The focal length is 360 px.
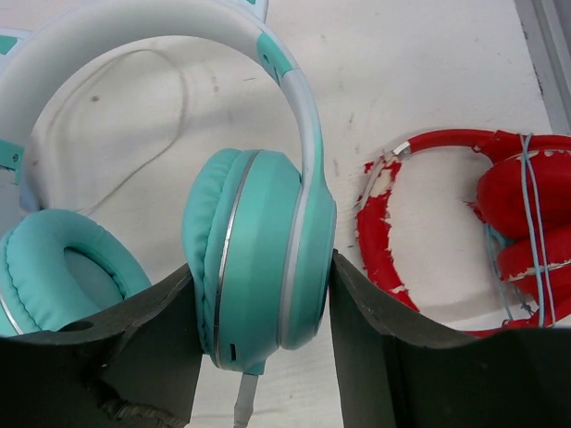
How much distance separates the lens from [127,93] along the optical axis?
0.333 m

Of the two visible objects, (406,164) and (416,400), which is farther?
(406,164)

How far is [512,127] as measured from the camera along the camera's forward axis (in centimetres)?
31.1

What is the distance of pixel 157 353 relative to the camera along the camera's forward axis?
88mm

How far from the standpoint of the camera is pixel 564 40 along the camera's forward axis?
1.114ft

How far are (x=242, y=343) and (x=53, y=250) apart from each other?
87 millimetres

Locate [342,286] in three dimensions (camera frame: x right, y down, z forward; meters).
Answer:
(0.018, 0.023, 0.113)

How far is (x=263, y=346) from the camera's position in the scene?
4.86 inches

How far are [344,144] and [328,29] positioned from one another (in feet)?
0.352

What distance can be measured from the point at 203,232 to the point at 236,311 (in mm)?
27

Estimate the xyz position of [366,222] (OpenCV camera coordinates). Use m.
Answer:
(0.062, 0.007, 0.281)

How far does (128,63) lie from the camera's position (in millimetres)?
336

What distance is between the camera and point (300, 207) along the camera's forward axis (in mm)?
127

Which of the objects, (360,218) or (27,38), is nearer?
(27,38)

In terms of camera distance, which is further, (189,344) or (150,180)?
(150,180)

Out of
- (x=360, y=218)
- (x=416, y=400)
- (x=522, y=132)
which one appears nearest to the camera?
(x=416, y=400)

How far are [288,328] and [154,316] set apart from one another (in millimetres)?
51

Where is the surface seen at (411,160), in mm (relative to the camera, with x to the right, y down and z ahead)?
(108, -46, 312)

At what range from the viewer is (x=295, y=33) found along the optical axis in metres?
0.330

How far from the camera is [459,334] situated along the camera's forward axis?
7.2 centimetres

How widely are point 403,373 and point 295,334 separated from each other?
2.68 inches

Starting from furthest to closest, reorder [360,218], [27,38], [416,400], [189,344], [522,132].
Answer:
[522,132] > [360,218] > [27,38] > [189,344] > [416,400]

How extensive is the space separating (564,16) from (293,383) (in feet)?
1.372
